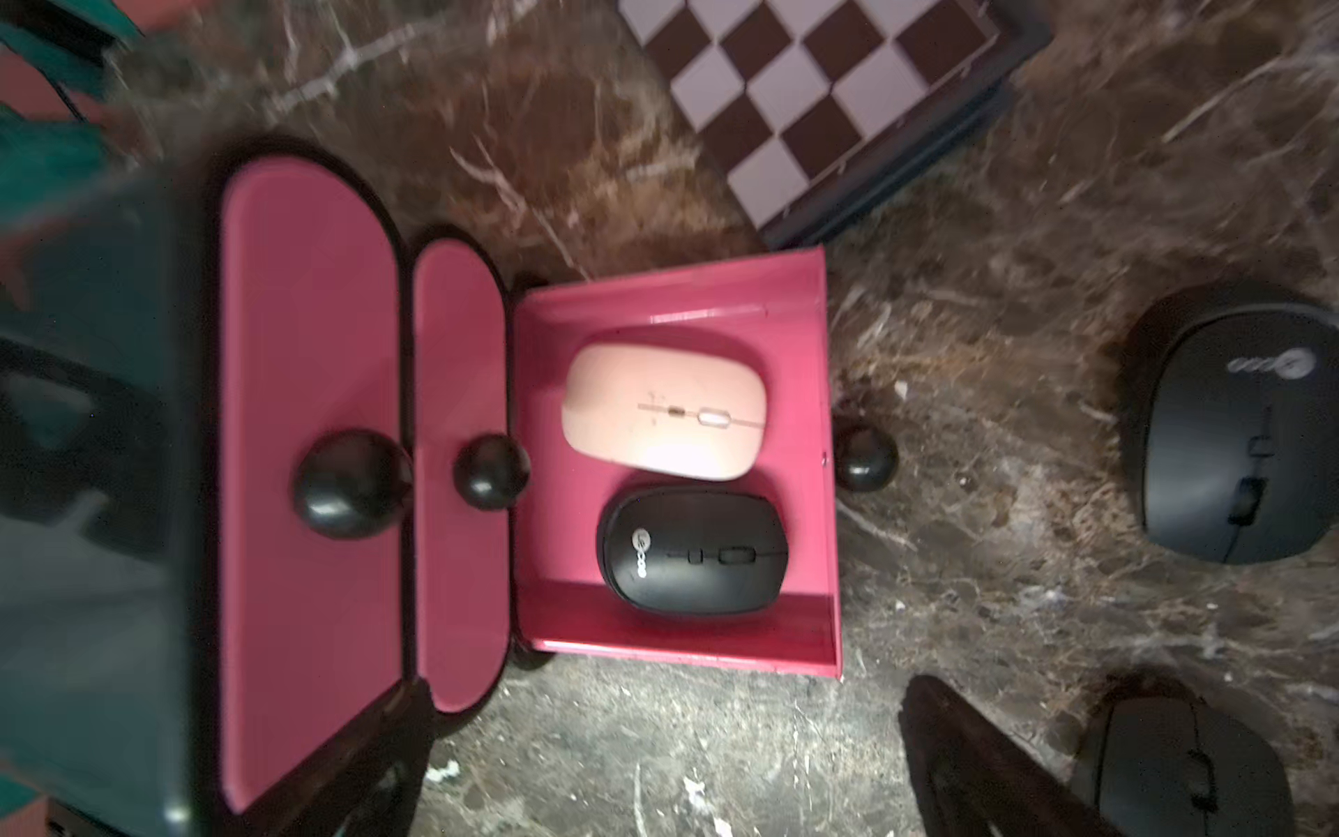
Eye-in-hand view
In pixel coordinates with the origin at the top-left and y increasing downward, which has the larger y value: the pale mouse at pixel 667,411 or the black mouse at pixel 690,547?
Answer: the black mouse
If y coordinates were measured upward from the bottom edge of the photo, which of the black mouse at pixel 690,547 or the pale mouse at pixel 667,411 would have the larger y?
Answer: the pale mouse
